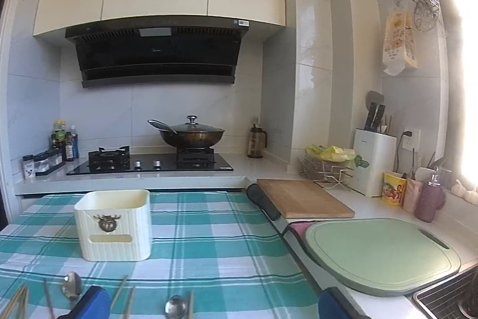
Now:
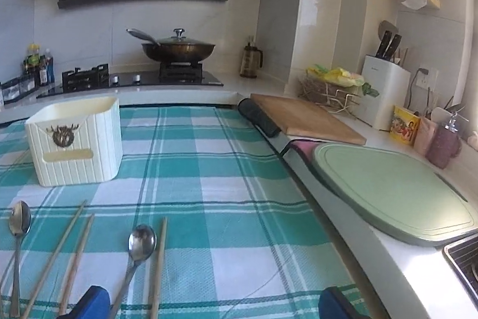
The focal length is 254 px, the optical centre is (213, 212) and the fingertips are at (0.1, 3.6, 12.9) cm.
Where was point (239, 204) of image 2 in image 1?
[248, 279]
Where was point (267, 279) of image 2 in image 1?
out of view
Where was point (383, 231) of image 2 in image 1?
[359, 290]
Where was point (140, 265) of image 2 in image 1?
out of view
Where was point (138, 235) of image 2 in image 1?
[173, 302]
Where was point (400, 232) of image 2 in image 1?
[374, 290]
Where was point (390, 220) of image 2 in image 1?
[365, 282]
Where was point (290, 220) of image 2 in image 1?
[287, 288]
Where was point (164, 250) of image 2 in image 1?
[193, 313]
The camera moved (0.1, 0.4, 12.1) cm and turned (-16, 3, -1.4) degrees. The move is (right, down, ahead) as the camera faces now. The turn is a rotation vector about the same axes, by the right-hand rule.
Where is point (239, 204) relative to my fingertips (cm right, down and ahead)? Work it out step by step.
In image 1: (248, 279)
Lens distortion: small
Corrected for the turn = (248, 279) rotated by (16, -3, 1.4) degrees = (233, 207)
Parallax in x = 233 − 239 = -6 px, too small to triangulate
Estimated depth ≈ 39.2 cm
Right of the camera = (x − centre x) × depth ÷ focal length = (239 − 213) × 39.2 ÷ 254 = 4.0 cm
Down from the camera = (y − centre y) × depth ÷ focal length = (204 − 212) × 39.2 ÷ 254 = -1.2 cm
Offset = (right, down, depth) − fingertips = (4.0, -1.2, 39.2) − (0.1, 3.6, 12.9) = (3.9, -4.8, 26.3) cm
Would closing now pinch that exact spot? no
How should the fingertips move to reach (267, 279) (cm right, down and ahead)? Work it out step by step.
In image 1: out of view, so can't triangulate
Estimated depth ≈ 28.1 cm
Right of the camera ≈ 6.3 cm
Down from the camera ≈ 7.7 cm
Offset = (right, down, depth) − fingertips = (6.3, 7.7, 28.1) − (0.1, 3.6, 12.9) = (6.2, 4.1, 15.2) cm
Would closing now pinch that exact spot? no
